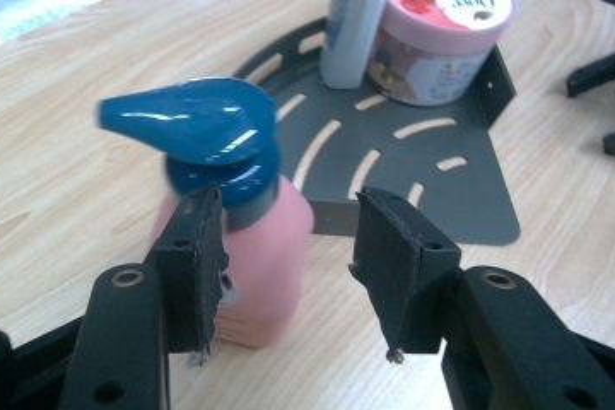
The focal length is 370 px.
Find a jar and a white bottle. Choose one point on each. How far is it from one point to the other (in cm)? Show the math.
Jar: pixel (439, 43), depth ≈ 25.6 cm
White bottle: pixel (351, 40), depth ≈ 27.0 cm
Difference across the image ≈ 5.9 cm
Depth difference = 27.0 − 25.6 = 1.4 cm
Straight-line distance = √(difference across the image² + depth difference²) = √(5.9² + 1.4²) = 6.1 cm
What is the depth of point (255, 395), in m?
0.194
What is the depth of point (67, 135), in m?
0.289
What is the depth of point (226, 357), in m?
0.203
